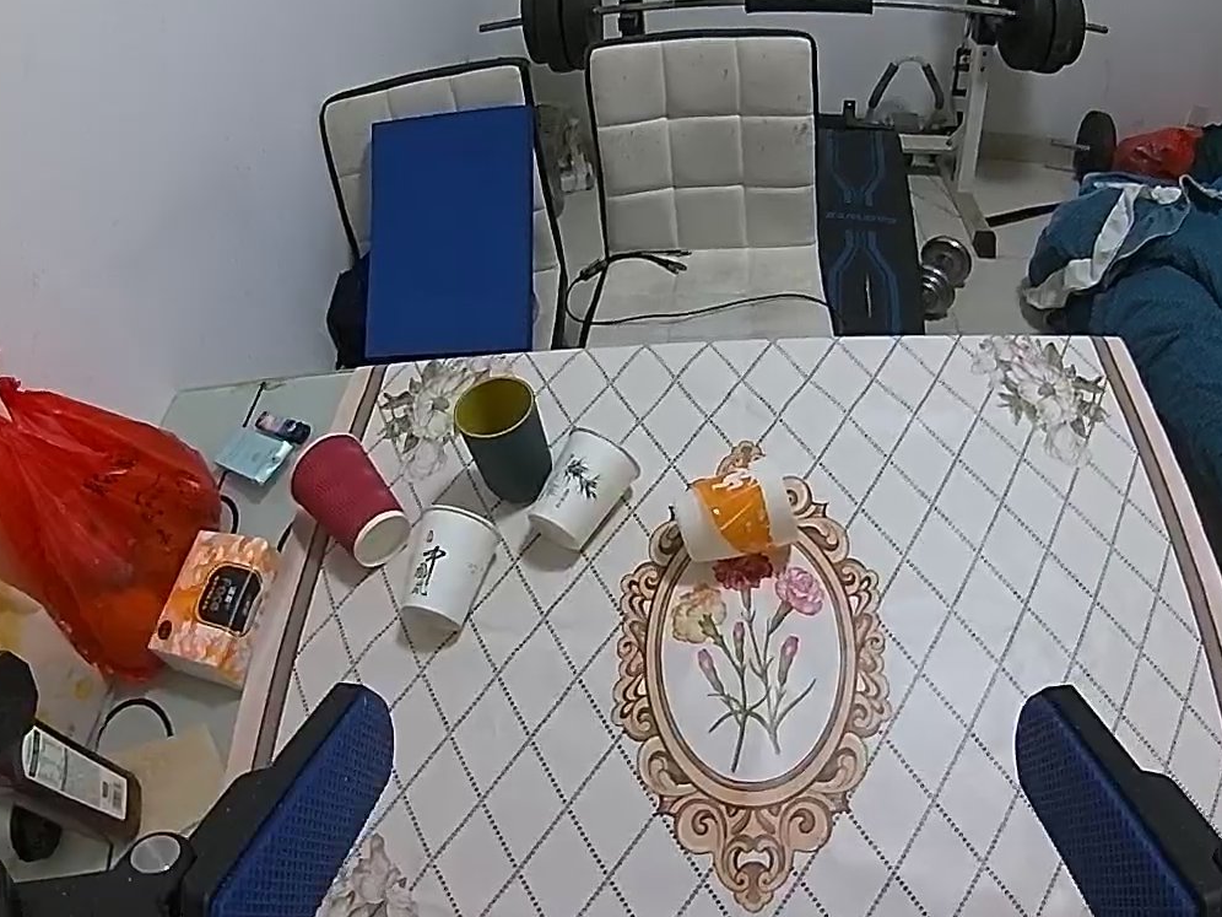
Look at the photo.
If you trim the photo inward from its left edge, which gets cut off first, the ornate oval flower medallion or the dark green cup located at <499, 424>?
The dark green cup

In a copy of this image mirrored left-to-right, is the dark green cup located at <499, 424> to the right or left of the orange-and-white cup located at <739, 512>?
Right

